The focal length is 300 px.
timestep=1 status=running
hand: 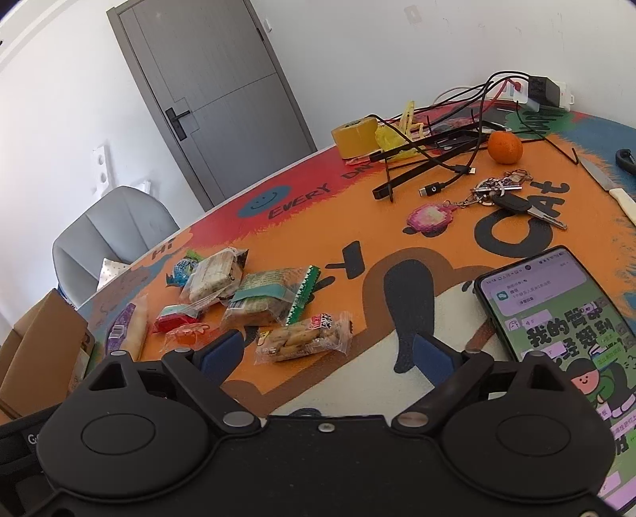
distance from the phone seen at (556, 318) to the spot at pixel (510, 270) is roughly 5cm
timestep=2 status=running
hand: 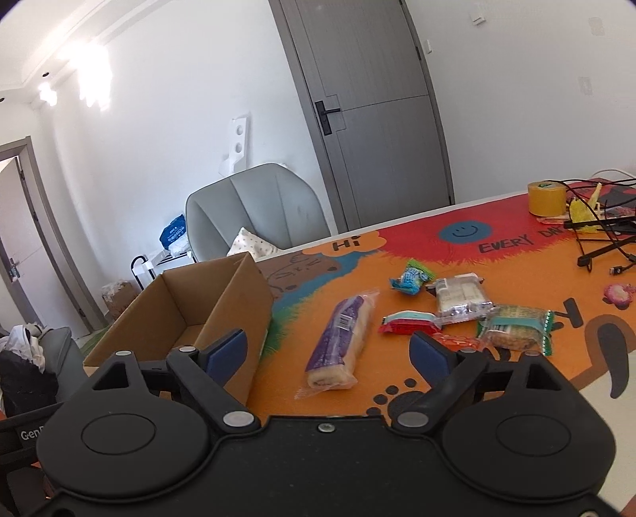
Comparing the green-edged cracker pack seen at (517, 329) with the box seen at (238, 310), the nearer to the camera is the green-edged cracker pack.
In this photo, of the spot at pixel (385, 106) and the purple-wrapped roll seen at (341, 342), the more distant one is the spot at pixel (385, 106).
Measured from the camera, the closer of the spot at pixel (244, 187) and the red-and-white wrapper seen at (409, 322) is the red-and-white wrapper seen at (409, 322).
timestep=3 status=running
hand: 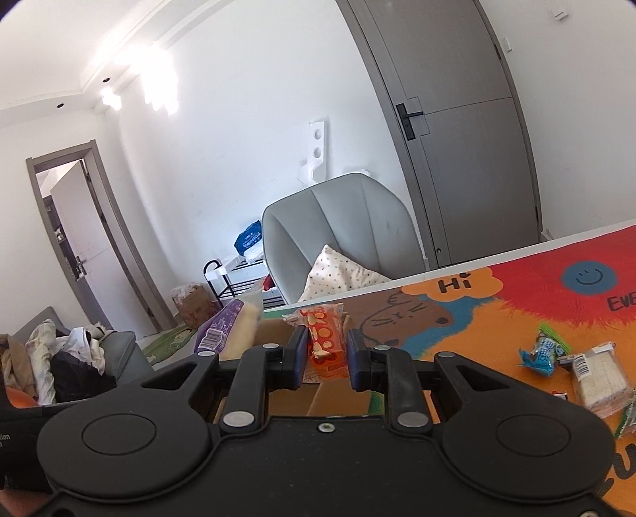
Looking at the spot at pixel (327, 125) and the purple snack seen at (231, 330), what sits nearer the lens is the purple snack seen at (231, 330).
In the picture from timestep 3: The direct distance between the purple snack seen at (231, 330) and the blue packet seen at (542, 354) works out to 28cm.
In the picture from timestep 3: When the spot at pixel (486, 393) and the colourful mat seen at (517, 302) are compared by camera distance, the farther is the colourful mat seen at (517, 302).
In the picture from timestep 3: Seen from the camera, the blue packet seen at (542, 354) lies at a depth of 22cm.
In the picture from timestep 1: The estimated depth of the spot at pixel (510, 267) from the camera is 16cm.
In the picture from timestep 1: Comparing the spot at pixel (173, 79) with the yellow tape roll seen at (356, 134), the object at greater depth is the spot at pixel (173, 79).
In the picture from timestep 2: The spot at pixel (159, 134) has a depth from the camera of 177cm.
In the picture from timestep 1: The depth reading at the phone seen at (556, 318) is 12cm.
